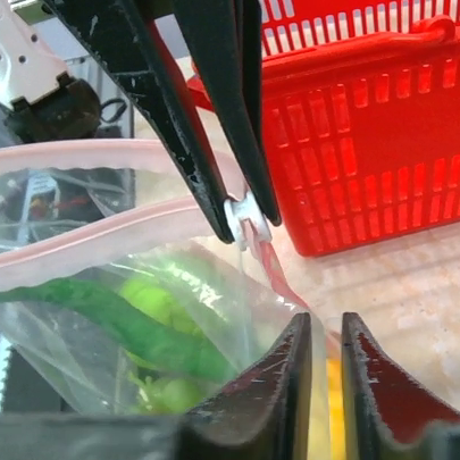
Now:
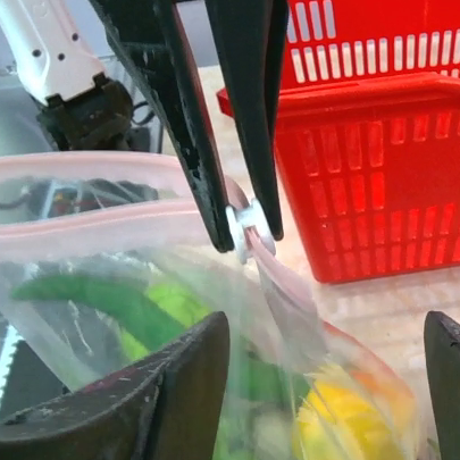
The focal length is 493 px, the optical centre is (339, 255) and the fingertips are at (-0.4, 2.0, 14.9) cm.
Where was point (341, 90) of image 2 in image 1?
[299, 56]
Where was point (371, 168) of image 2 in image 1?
[340, 134]
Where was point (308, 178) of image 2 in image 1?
[279, 150]
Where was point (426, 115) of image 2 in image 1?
[386, 75]
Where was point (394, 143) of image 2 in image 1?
[359, 107]
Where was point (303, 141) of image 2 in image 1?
[270, 112]
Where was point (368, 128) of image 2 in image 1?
[331, 94]
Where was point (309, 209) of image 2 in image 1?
[284, 182]
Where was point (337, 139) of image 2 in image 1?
[303, 107]
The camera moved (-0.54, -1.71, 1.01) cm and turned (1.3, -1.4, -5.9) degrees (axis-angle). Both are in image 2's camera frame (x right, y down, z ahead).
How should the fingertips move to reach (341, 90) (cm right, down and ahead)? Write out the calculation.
Same point in image 1: (299, 56)
Lens distortion: small
Without the rotation = (299, 56) rotated by (-1.3, 1.4, 5.9) degrees = (331, 67)
Parallax in y = 67 - 90 = -23 px
Pixels from centre = 67 - 255 = -188 px
Depth = (focal length · move down - pixels from centre · move ahead) / parallax = (493 · (-1.71) - (-188) · 1.01) / (-23) = (-843.03 - (-189.88)) / (-23) = -653.15 / (-23) = 28.4 cm
Right of the camera = (x - centre x) · depth / focal length = (341 - 339) · 28.4 / 493 = 0.1 cm
Down from the camera = (y - centre y) · depth / focal length = (90 - 255) · 28.4 / 493 = -9.5 cm
From the fingertips = (right, down, depth) - fingertips = (0.1, -9.5, 28.4) - (-0.4, 2.0, 14.9) = (0.5, -11.5, 13.5) cm
Between the fingers? no
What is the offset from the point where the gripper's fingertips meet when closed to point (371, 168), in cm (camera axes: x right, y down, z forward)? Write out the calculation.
Same point in image 1: (340, 134)
Lens distortion: small
Without the rotation = (340, 134) rotated by (-1.3, 1.4, 5.9) degrees = (364, 147)
Parallax in y = 147 - 168 = -21 px
Pixels from centre = 147 - 255 = -108 px
Depth = (focal length · move down - pixels from centre · move ahead) / parallax = (493 · (-1.71) - (-108) · 1.01) / (-21) = (-843.03 - (-109.08)) / (-21) = -733.95 / (-21) = 35.0 cm
Right of the camera = (x - centre x) · depth / focal length = (371 - 339) · 35.0 / 493 = 2.3 cm
Down from the camera = (y - centre y) · depth / focal length = (168 - 255) · 35.0 / 493 = -6.2 cm
From the fingertips = (right, down, depth) - fingertips = (2.3, -6.2, 35.0) - (-0.4, 2.0, 14.9) = (2.7, -8.2, 20.1) cm
Between the fingers? no
